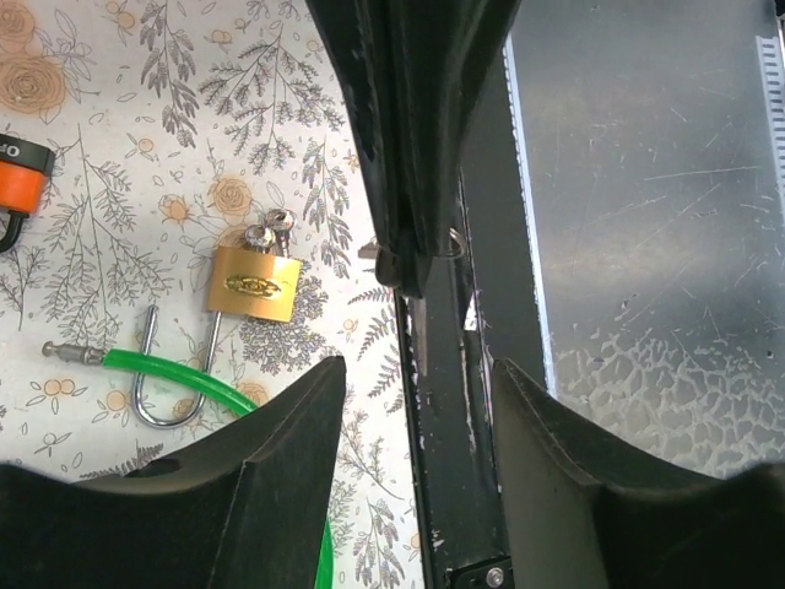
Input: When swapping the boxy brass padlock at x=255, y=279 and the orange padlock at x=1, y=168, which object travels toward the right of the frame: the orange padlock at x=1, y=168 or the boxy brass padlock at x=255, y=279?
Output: the orange padlock
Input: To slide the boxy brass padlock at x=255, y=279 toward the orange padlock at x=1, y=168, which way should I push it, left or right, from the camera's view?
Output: left
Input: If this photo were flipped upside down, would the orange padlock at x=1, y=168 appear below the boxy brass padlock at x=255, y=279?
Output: yes
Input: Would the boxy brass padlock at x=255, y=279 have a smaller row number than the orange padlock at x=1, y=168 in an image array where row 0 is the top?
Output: no
